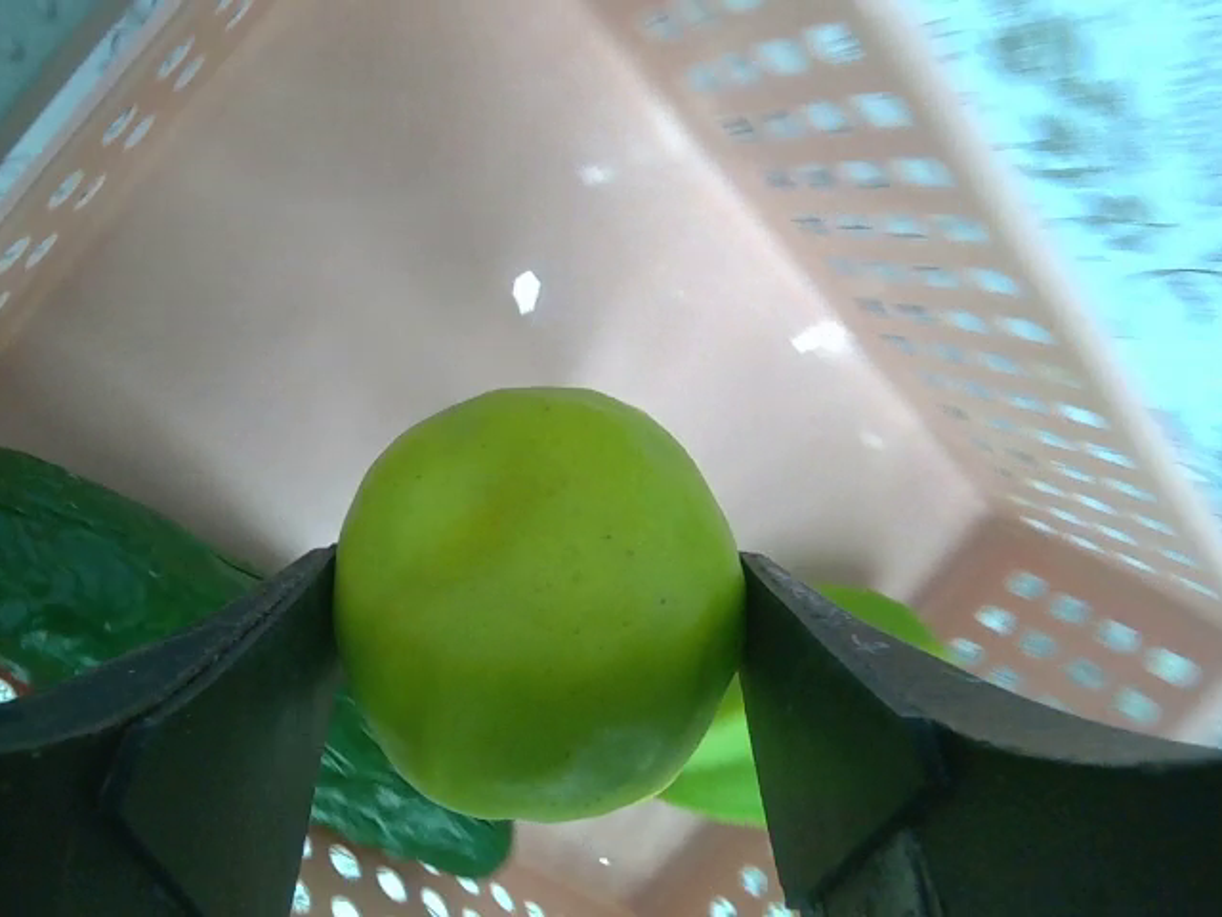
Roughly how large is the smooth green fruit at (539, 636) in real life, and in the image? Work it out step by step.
Real span ≈ 6.6 cm
Opposite edges: (539, 388), (539, 820)
Span in pixels = 820 - 388 = 432 px
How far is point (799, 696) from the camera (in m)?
0.108
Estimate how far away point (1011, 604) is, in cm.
26.2
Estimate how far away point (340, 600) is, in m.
0.128
